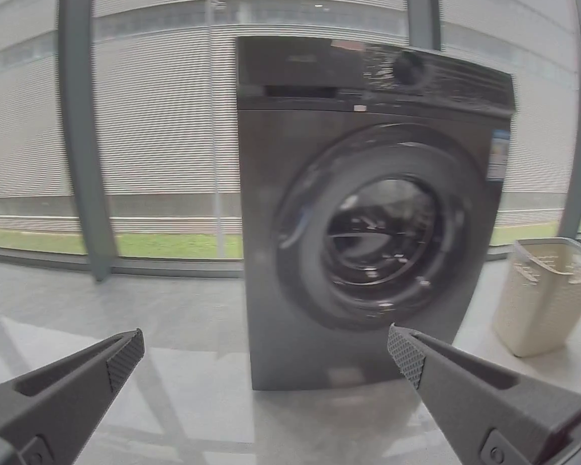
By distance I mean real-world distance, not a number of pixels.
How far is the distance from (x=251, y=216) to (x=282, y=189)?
71mm

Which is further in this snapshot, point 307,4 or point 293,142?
point 307,4

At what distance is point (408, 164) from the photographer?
45.1 centimetres

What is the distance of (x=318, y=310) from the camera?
0.56 meters

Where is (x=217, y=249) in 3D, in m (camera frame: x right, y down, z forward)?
(-0.340, 0.082, 1.196)

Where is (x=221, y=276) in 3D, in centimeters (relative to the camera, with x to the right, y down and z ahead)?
(-31.1, 20.7, 117.3)

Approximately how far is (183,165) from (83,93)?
54.4cm

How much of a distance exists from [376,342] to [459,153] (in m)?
0.47

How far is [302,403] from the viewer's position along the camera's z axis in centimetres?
65.0

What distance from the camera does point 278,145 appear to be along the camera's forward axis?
406 millimetres

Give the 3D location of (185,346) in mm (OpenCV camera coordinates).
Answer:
(-336, 386, 795)

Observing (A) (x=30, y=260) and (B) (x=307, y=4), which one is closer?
(B) (x=307, y=4)

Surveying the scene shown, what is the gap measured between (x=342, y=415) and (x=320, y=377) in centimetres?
12.0

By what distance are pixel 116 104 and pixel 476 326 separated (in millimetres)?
1730

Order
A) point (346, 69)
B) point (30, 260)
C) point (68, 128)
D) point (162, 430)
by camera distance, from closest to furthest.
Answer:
point (346, 69)
point (162, 430)
point (68, 128)
point (30, 260)

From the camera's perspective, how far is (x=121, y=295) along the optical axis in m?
0.99

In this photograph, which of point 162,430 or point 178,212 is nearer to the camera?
point 162,430

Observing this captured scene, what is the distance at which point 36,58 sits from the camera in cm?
69.7

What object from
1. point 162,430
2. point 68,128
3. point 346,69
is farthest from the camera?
point 68,128

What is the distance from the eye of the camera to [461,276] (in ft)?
1.88

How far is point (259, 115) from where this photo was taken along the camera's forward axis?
38.1cm

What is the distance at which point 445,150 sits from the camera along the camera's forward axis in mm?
444

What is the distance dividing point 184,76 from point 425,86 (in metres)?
0.91
